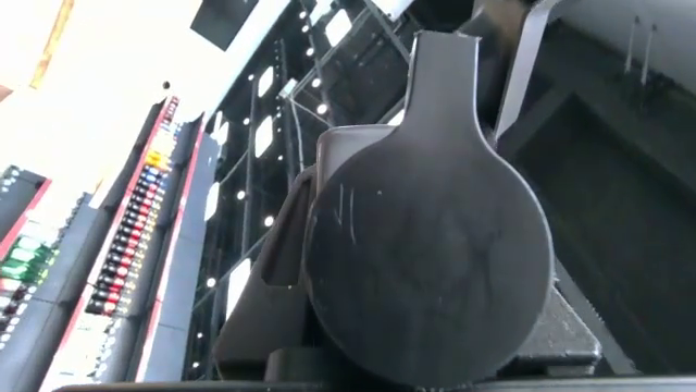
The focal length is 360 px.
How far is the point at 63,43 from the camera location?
24.27 inches

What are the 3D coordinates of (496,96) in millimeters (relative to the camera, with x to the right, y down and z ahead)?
(88, -56, 207)

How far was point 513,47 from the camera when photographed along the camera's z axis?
0.612 feet

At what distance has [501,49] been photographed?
0.192 meters

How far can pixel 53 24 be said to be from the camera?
0.599 meters

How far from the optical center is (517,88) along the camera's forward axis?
207 millimetres

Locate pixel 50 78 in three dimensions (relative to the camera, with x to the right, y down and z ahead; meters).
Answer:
(-0.542, -0.208, 0.647)

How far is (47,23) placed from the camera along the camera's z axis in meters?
0.597

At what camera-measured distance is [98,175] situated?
0.794 meters

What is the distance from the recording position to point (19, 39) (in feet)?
1.981

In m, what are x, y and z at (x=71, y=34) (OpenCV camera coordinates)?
(-0.477, -0.274, 0.613)

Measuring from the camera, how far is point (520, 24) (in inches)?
7.09
